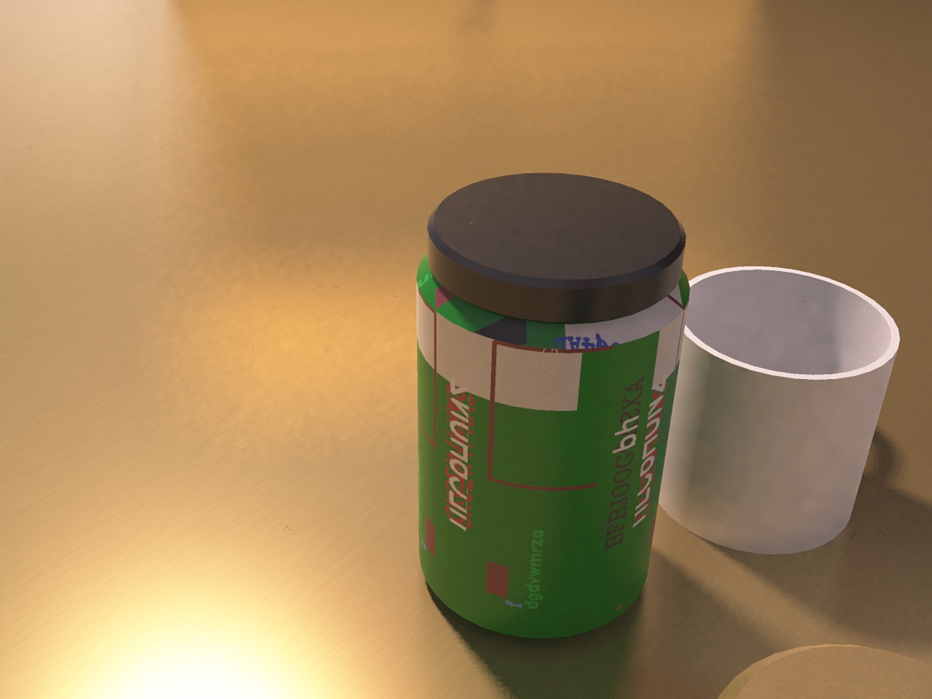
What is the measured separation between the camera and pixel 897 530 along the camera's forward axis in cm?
42.8

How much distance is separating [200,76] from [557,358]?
69.7 centimetres

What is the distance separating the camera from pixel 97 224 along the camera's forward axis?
656 mm

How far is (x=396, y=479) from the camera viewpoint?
0.45 m

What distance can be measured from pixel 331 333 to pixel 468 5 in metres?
0.68

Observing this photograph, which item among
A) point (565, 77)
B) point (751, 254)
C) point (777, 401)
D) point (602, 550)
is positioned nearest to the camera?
point (602, 550)

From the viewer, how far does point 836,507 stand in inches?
16.20

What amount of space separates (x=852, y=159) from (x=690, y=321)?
0.40m

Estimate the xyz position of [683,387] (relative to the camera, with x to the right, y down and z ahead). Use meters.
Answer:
(0.084, 0.015, 0.403)

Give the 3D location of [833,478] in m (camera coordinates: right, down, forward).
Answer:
(0.141, 0.050, 0.400)

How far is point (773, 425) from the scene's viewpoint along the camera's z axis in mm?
383

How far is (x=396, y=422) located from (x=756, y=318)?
0.17 metres

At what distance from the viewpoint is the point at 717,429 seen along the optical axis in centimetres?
39.5

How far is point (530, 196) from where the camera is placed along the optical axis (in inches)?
13.61

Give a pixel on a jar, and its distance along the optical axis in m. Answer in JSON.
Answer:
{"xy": [545, 397], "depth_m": 0.313}

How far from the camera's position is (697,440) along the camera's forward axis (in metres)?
0.41

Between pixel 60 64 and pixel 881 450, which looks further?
pixel 60 64

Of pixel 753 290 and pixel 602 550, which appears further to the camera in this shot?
pixel 753 290
